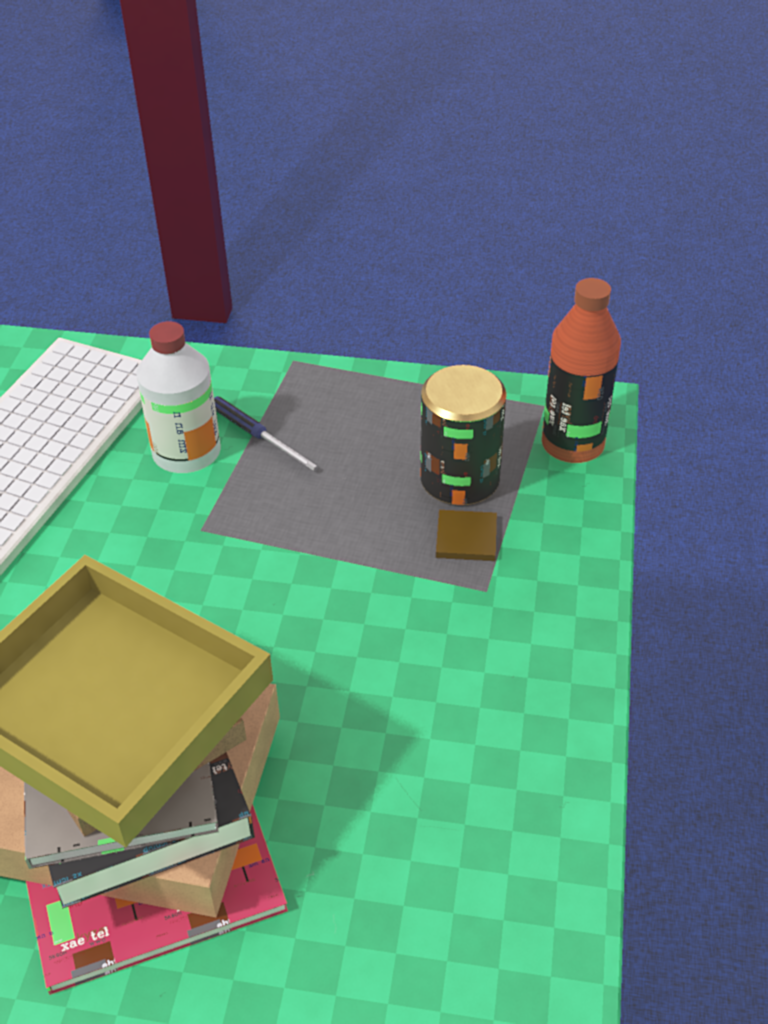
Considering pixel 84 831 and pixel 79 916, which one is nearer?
pixel 84 831

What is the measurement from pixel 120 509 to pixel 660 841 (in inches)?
41.18

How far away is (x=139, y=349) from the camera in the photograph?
51.41 inches

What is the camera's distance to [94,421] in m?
1.205

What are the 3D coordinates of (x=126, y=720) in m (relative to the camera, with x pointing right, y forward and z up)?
(-0.171, 0.831, -0.139)

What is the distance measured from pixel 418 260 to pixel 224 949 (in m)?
2.181

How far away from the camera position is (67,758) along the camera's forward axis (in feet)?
2.661

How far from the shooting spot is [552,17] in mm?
3704

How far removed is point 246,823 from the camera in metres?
0.834

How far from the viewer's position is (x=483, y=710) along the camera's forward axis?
3.227 feet

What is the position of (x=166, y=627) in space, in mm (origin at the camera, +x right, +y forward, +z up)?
(-154, 883, -82)

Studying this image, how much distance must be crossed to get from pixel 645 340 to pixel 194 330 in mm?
956

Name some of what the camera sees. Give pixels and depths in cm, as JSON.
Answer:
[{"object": "can", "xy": [462, 434], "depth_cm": 107.4}]

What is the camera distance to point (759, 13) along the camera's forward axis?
370.8 centimetres

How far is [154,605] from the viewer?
2.861 feet

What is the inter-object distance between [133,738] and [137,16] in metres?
1.751

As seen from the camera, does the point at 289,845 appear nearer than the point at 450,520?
Yes
